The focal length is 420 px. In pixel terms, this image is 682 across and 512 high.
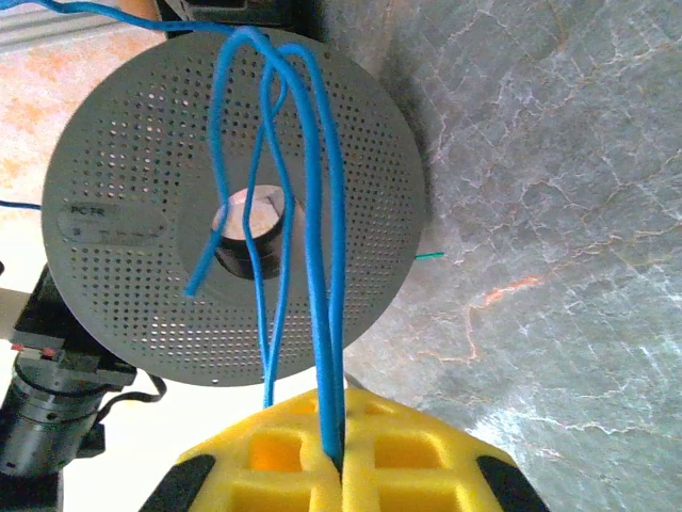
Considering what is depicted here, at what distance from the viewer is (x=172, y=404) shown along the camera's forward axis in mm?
742

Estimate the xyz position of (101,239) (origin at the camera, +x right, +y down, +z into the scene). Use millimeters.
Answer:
(-110, -6, 187)

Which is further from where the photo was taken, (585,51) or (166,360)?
(166,360)

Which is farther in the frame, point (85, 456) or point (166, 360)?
point (85, 456)

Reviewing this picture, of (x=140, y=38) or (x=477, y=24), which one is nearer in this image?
(x=477, y=24)

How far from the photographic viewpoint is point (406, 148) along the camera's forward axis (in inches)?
9.32

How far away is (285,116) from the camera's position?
0.197m

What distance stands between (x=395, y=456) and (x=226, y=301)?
0.565 ft

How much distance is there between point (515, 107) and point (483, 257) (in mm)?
91

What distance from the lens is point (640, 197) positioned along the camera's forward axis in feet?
0.489

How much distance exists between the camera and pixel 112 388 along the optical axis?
282mm

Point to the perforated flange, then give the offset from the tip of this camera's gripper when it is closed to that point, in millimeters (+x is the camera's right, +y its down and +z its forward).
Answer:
(140, 160), offset (-88, -74, 83)

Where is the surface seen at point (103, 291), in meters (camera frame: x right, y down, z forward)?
(-0.116, 0.019, 0.198)

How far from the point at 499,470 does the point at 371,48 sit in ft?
0.815

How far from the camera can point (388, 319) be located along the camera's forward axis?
41.3cm

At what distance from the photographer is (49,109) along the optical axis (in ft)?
2.220

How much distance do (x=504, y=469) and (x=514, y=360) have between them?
217 mm

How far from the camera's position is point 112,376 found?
0.814ft
